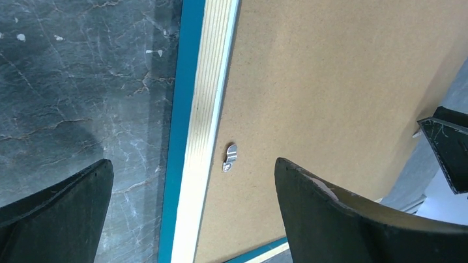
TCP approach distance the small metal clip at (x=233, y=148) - 1.2 in.
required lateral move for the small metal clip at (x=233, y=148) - Right.
